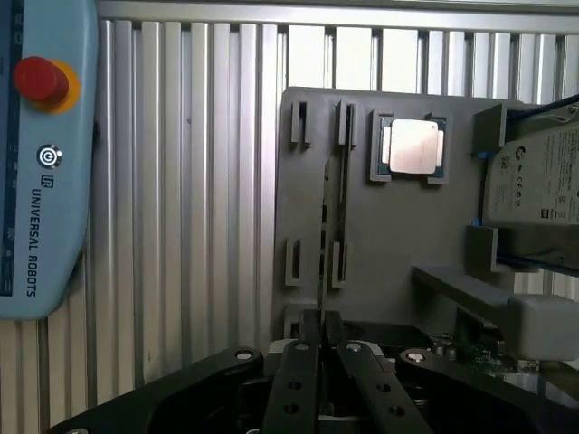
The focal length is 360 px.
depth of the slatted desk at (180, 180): 298 millimeters
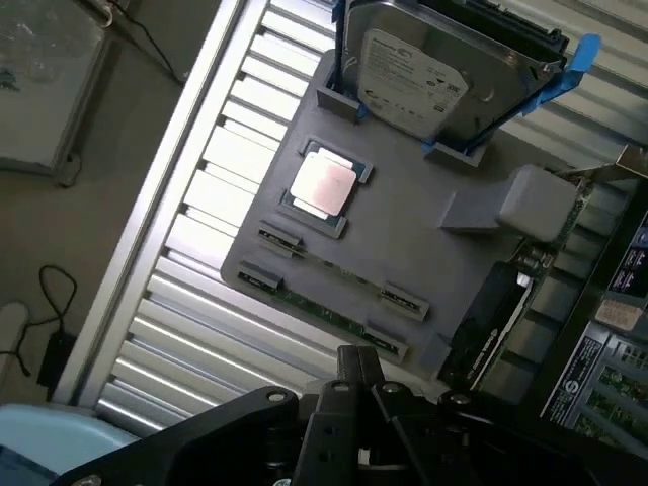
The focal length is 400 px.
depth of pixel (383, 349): 308 millimeters
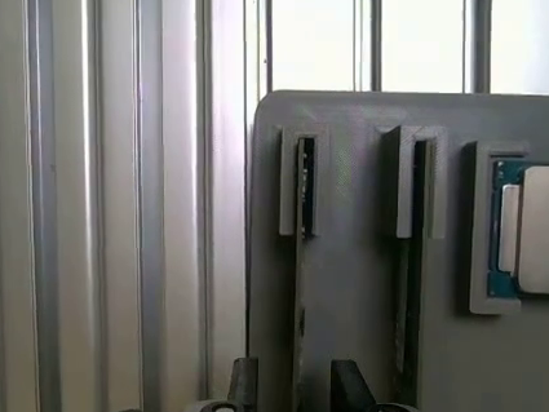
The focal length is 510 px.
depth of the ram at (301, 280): 171 millimeters
